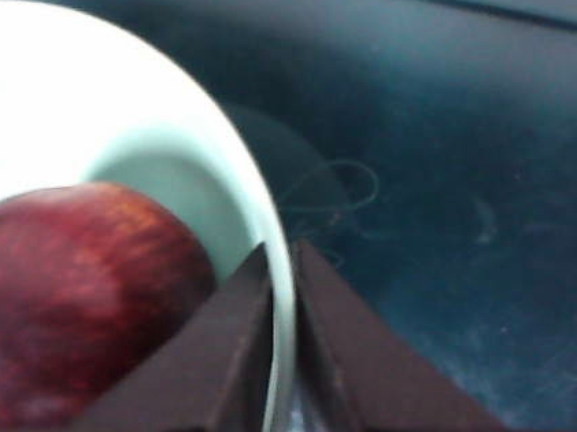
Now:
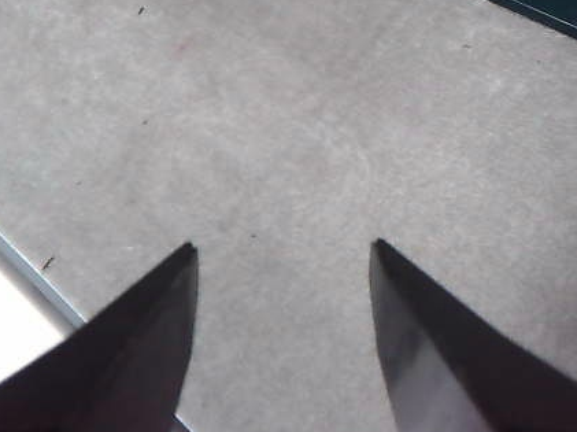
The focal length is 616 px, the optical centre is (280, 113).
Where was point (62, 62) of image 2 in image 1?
out of view
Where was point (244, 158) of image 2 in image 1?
out of view
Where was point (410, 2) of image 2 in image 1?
out of view
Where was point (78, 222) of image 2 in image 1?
out of view
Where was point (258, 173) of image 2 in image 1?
out of view
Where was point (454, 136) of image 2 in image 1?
out of view
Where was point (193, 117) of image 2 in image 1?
out of view
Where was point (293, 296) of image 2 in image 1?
out of view
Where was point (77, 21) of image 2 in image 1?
out of view
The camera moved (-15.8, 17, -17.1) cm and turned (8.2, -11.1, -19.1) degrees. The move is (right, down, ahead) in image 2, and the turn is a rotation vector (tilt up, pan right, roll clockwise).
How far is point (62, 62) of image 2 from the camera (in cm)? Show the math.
Match in image 1: out of view, so can't triangulate
Depth by eye ≈ 38.8 cm
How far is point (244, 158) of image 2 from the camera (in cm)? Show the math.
Match in image 1: out of view, so can't triangulate
Depth by eye ≈ 32.6 cm
